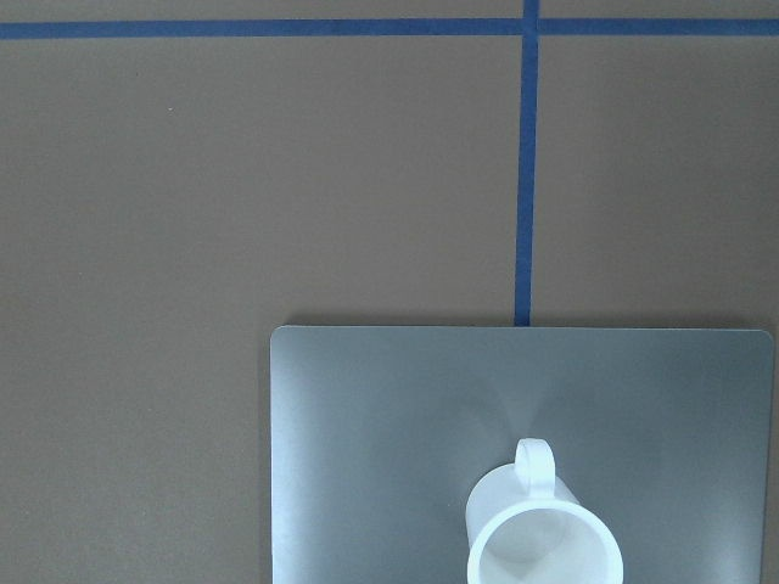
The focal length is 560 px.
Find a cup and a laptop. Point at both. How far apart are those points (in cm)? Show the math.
Cup: at (543, 535), depth ~ 33.8 cm
Laptop: at (390, 439), depth ~ 35.3 cm
Difference across the image ~ 10.7 cm
Depth difference = 35.3 - 33.8 = 1.5 cm
Distance = sqrt(difference across the image**2 + depth difference**2) = sqrt(10.7**2 + 1.5**2) = 10.8 cm
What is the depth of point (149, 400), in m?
0.368
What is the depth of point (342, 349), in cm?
35.1
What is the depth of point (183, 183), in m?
0.358
